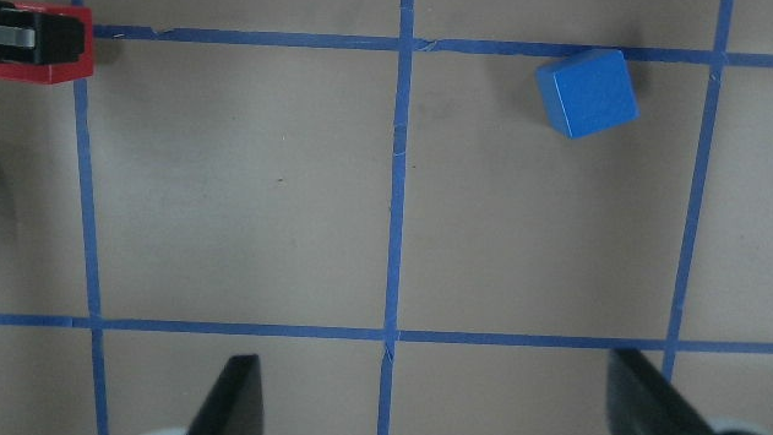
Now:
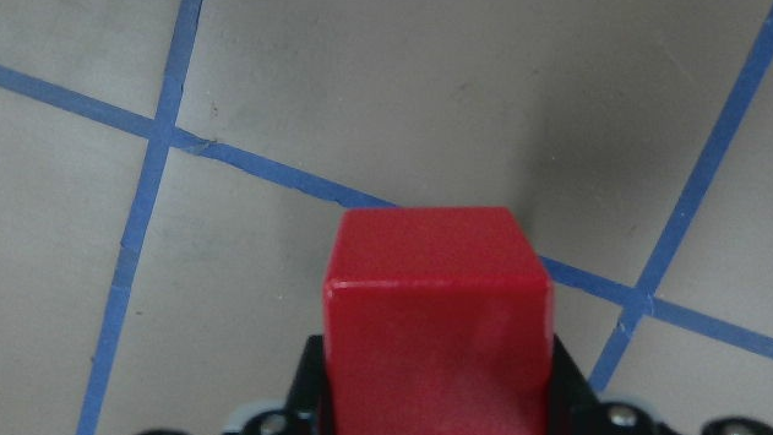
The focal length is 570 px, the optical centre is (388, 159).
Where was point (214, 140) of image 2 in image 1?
[439, 38]
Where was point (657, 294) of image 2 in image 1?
[727, 50]
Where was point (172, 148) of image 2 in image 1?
[414, 52]
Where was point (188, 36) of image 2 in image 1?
out of view
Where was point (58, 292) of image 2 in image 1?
[360, 170]
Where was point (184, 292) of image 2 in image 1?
[439, 143]
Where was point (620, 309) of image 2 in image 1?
[708, 67]
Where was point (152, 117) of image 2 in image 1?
[398, 36]
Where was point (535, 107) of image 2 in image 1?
out of view
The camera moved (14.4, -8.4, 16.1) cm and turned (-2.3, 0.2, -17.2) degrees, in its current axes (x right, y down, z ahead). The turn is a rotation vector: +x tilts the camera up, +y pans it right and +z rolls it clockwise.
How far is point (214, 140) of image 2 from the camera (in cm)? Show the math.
In image 1: (439, 38)
Lens distortion: small
Without the rotation = (439, 38) rotated by (2.3, -0.2, 17.2) degrees = (475, 35)
Parallax in x = 475 − 214 = 261 px
Pixels from centre = 475 − 388 = 87 px
Depth = (focal length × move right − pixels from centre × move ahead) / parallax = (570 × 14.4 − 87 × 16.1) / 261 = (8208 − 1400.7) / 261 = 6807.3 / 261 = 26.1 cm
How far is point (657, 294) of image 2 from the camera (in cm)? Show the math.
In image 1: (727, 50)
Lens distortion: small
Without the rotation = (727, 50) rotated by (2.3, -0.2, 17.2) degrees = (746, 132)
Parallax in y = 132 − 294 = -162 px
Pixels from centre = 132 − 159 = -27 px
Depth = (focal length × move down − pixels from centre × move ahead) / parallax = (570 × (-8.4) − (-27) × 16.1) / (-162) = (-4788 − (-434.7)) / (-162) = -4353.3 / (-162) = 26.9 cm
